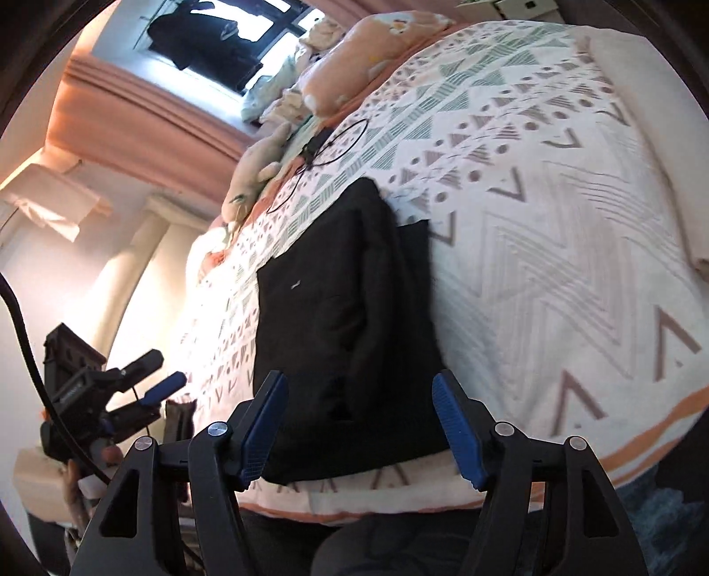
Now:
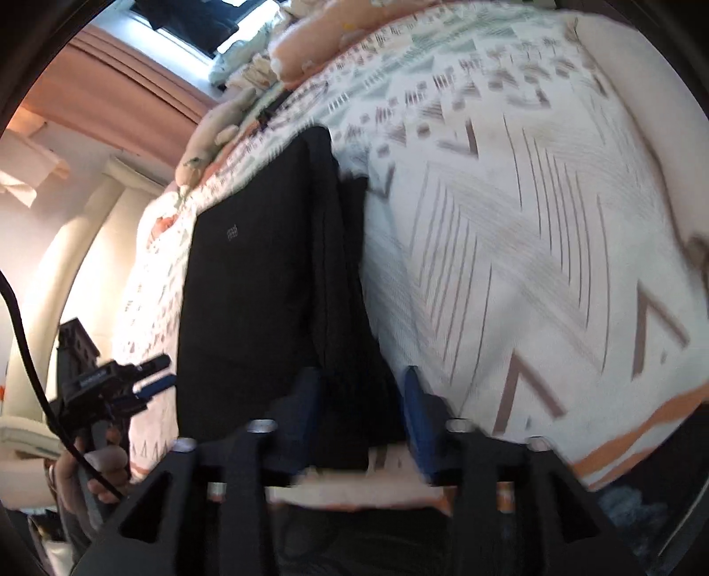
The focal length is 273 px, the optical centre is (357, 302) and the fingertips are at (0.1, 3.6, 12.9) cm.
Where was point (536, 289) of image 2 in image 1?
[580, 317]
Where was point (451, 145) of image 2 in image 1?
[502, 190]
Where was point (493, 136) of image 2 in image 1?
[536, 179]
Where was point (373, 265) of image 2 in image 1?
[447, 305]
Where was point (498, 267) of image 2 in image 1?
[550, 301]
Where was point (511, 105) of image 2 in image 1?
[548, 146]
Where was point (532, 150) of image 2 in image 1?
[570, 193]
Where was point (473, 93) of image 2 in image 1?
[512, 134]
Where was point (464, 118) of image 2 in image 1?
[509, 164]
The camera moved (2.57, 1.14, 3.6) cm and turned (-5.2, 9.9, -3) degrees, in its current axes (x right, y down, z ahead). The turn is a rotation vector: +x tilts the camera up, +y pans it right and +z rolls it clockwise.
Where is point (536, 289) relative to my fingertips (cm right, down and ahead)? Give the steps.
Same point in image 1: (580, 317)
Lens distortion: too large to triangulate
Depth ≈ 12.3 cm
Right of the camera ≈ 9.6 cm
Down from the camera ≈ -0.7 cm
Offset = (right, down, depth) - fingertips = (9.6, -0.7, 12.3) - (0.1, 3.6, 12.9) = (9.5, -4.3, -0.6) cm
Between the fingers? no
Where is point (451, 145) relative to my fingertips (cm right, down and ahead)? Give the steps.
Same point in image 1: (502, 190)
Lens distortion: too large to triangulate
Depth ≈ 18.6 cm
Right of the camera ≈ 7.7 cm
Down from the camera ≈ -12.9 cm
Offset = (right, down, depth) - fingertips = (7.7, -12.9, 18.6) - (0.1, 3.6, 12.9) = (7.6, -16.5, 5.7) cm
Between the fingers? no
